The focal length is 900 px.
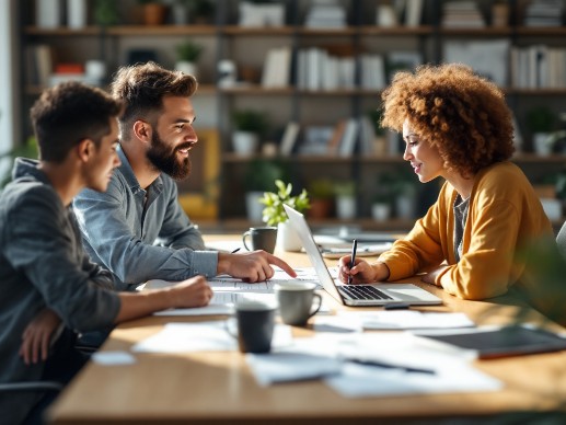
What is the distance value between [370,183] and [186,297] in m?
4.51

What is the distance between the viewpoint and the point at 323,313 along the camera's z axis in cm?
187

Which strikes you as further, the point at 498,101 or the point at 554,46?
the point at 554,46

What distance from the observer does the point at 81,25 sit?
5869 mm

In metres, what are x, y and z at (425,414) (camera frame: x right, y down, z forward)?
(0.19, 0.27, 1.20)

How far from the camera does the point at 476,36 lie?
20.3 ft

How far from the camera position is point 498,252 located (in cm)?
210

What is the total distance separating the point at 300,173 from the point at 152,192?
3.55 meters

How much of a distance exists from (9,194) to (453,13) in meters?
4.65

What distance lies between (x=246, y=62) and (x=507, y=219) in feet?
13.9

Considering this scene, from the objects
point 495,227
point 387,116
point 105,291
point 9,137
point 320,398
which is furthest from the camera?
point 9,137

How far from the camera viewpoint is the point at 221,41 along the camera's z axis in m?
5.93

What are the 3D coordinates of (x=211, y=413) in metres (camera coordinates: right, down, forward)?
(-0.09, 0.26, 1.18)

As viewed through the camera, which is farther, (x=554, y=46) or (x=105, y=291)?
(x=554, y=46)

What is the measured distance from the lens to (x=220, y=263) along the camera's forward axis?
2.27 m

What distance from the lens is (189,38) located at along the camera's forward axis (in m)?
6.12

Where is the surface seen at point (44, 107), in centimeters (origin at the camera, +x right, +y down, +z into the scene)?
(-49, -22, 185)

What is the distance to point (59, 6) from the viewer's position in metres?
5.93

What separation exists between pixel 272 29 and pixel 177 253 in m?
3.82

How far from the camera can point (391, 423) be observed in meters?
1.20

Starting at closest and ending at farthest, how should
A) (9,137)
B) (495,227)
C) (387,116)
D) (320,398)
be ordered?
(320,398) → (495,227) → (387,116) → (9,137)

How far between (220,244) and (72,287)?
1.39m

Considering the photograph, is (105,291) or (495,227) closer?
(105,291)
